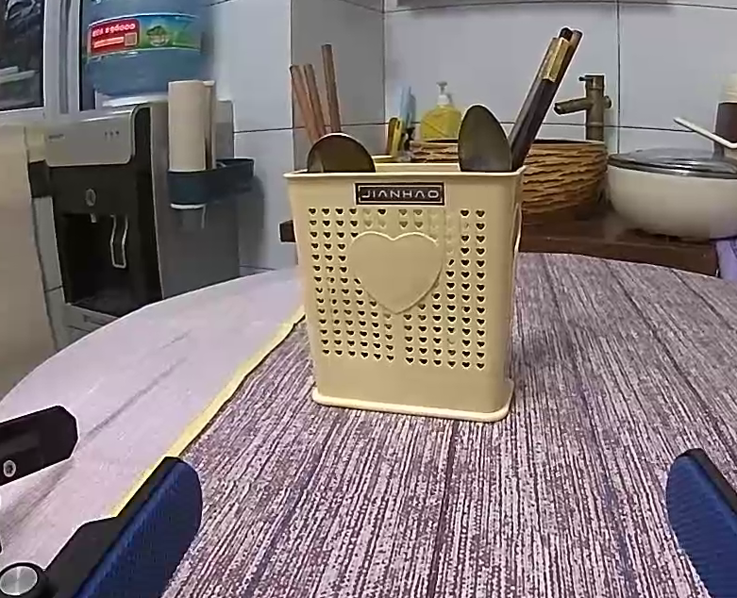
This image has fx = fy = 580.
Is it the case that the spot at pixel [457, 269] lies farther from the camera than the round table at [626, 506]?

Yes.

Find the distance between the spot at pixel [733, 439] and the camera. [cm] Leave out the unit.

29

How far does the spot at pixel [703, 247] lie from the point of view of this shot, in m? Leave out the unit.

0.80

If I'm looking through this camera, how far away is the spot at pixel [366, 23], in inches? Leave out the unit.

52

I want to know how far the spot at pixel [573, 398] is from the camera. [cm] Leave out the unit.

37

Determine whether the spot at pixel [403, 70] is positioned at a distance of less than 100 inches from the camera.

Yes.

